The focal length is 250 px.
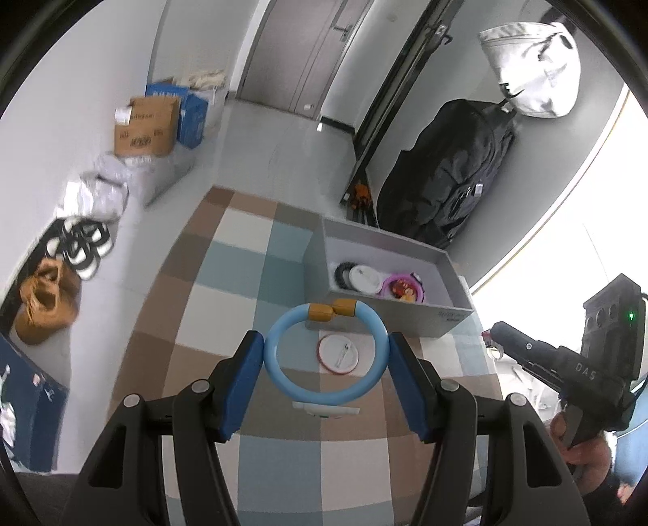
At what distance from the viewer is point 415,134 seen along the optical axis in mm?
909

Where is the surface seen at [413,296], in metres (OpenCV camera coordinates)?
(0.107, 0.024, 0.284)

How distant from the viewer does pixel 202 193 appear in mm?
906

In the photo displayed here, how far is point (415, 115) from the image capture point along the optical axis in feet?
3.058

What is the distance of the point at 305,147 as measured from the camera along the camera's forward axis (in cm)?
155.2

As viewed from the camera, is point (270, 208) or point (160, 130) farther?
point (160, 130)

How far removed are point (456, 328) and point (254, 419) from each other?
284mm

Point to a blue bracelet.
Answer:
[271, 346]

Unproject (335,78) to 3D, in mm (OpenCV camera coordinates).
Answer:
(113, -1809, 1757)

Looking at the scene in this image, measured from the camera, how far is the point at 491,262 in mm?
450

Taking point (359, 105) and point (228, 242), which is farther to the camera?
point (359, 105)

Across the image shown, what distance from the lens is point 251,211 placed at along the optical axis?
1.009ft

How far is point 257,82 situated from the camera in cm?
177.0

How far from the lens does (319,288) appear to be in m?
0.214

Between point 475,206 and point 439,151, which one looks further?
point 475,206

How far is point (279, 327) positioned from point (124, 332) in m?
0.634

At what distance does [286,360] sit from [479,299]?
507mm

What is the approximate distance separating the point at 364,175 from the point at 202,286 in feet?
4.531
